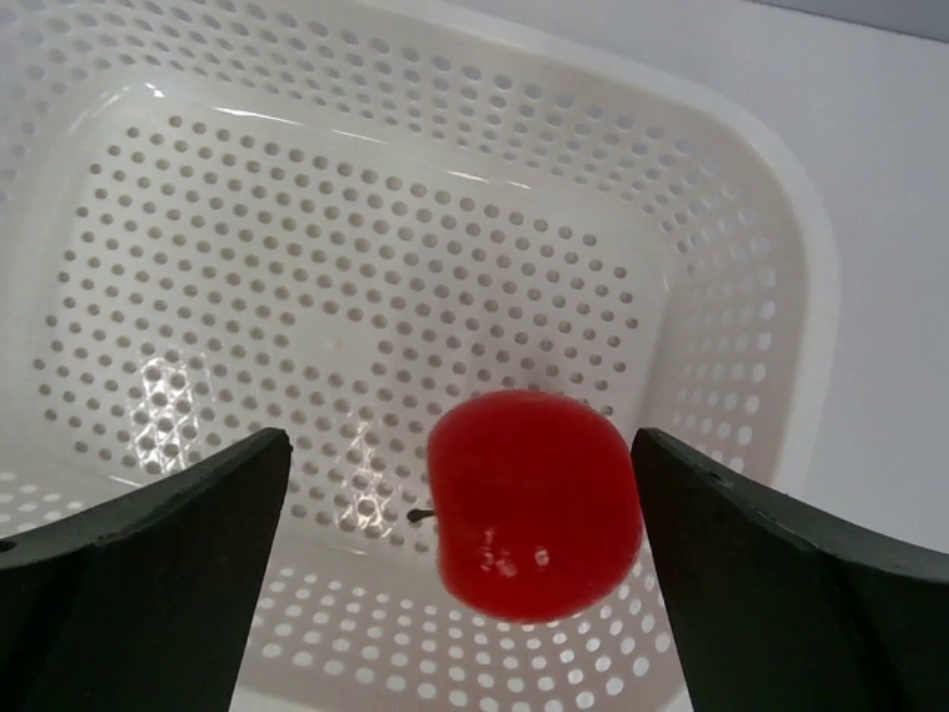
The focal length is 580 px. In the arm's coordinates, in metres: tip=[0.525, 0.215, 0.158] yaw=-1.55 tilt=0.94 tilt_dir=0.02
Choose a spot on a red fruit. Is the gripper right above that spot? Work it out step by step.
Red fruit: at (536, 496)
Where the gripper would land: (460, 431)
Error right in the image ~ 0.023 m
Error up in the image ~ -0.018 m
Image right, in the arm's axes = (cos(yaw), sin(yaw)) = (cos(-1.55), sin(-1.55)) = (0.021, -1.000)
Image up, in the arm's axes = (-sin(yaw), cos(yaw)) = (1.000, 0.021)
Move = error right * image right + error up * image up = 0.023 * (0.021, -1.000) + (-0.018) * (1.000, 0.021) = (-0.018, -0.023) m
New position = tip + move = (0.525, 0.215) + (-0.018, -0.023) = (0.507, 0.192) m
Distance to move = sqrt((-0.018)**2 + (-0.023)**2) = 0.029 m
Lined up (within 0.02 m)? 0.029 >= 0.02, so no
